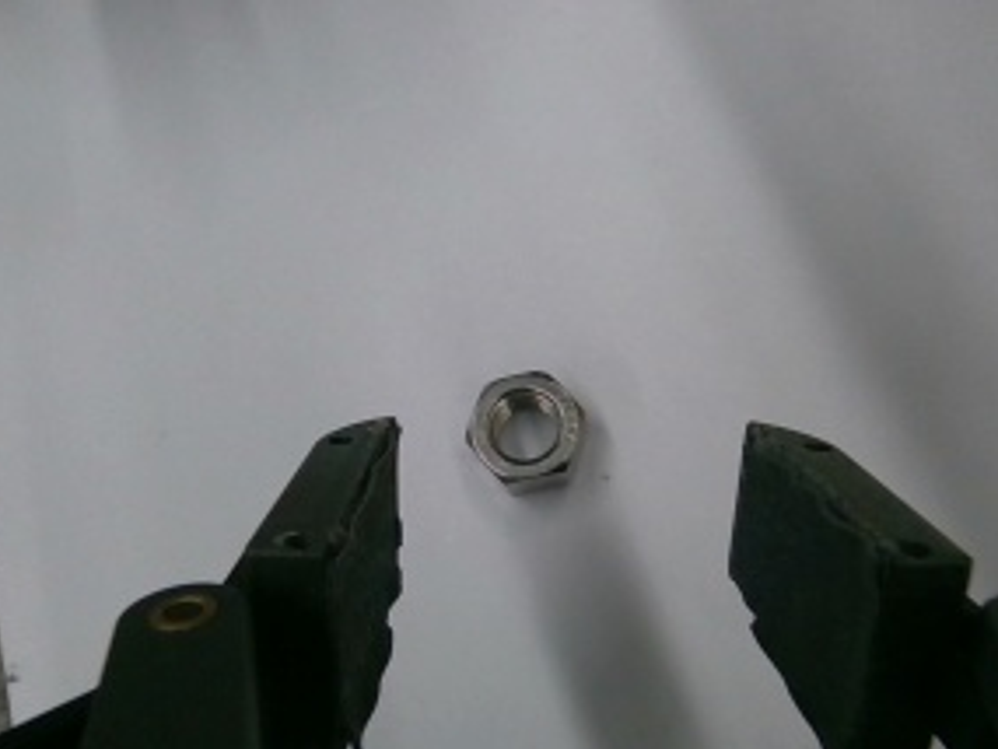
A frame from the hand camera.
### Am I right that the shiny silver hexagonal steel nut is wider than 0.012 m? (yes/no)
yes

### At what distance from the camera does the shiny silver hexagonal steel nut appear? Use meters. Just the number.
0.150

